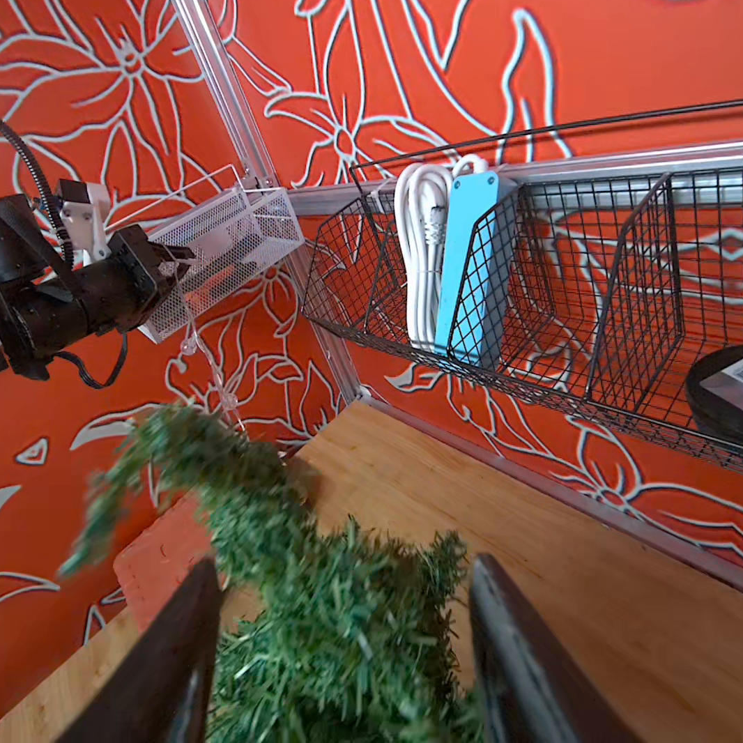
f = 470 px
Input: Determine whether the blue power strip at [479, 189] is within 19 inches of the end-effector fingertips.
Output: Yes
